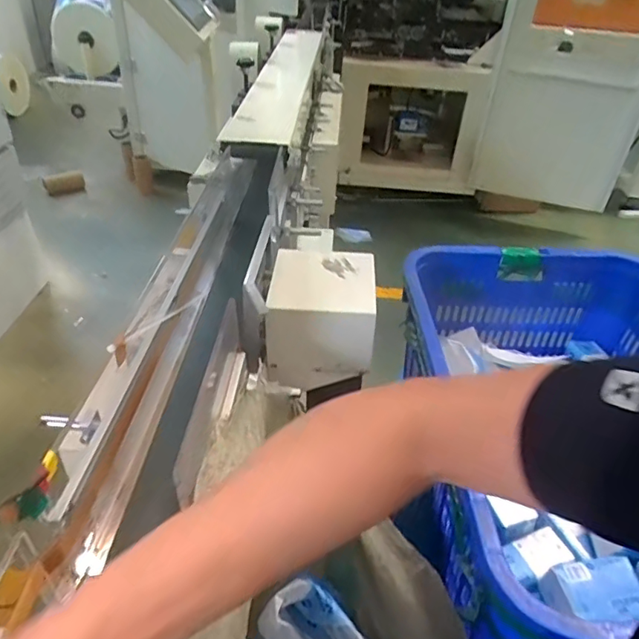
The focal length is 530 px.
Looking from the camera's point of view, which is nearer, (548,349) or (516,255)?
(516,255)

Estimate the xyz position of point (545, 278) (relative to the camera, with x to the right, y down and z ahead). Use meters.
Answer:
(0.455, -0.083, 1.079)

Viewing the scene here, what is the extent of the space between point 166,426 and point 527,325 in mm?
775

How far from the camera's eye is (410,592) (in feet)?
2.010

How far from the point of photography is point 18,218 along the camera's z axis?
200.5 centimetres

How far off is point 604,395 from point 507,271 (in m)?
0.864

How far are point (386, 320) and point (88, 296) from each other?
1204 millimetres

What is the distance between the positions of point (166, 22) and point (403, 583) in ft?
5.084

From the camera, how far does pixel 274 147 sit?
3.295 ft

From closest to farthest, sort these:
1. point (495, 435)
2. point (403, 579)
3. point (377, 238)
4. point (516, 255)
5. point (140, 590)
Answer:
1. point (140, 590)
2. point (495, 435)
3. point (403, 579)
4. point (516, 255)
5. point (377, 238)

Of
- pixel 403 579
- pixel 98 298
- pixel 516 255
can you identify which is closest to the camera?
pixel 403 579

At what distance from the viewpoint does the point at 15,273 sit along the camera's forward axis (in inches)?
79.12

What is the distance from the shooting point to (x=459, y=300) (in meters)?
1.097

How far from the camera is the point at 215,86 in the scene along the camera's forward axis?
1.756m

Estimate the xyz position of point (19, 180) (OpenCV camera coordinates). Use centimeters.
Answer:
(-113.9, -52.9, 203.0)

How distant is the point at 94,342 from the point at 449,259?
4.879 ft

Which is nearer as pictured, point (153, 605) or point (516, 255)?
point (153, 605)

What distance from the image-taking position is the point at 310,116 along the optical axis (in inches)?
62.40

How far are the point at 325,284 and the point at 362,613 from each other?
0.434 metres

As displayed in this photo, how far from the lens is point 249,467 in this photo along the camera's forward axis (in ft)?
0.987

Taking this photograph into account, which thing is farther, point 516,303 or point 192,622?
point 516,303

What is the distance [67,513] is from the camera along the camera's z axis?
47.1 cm

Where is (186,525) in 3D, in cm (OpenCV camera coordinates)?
(-7.0, 10.9, 28.2)
